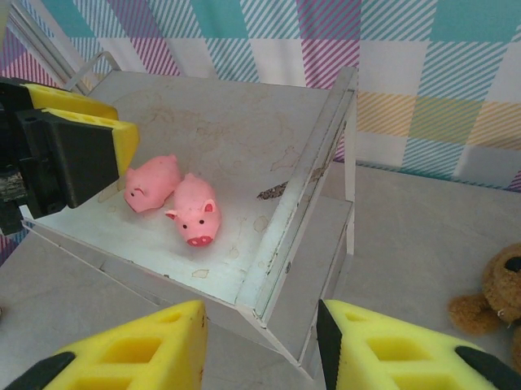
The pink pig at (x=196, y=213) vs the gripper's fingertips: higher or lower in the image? Higher
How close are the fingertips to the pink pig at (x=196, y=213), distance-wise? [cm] Roughly 11.9 cm
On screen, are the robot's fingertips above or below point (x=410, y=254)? Below
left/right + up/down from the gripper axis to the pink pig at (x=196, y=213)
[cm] 4.0 cm left, 2.6 cm down
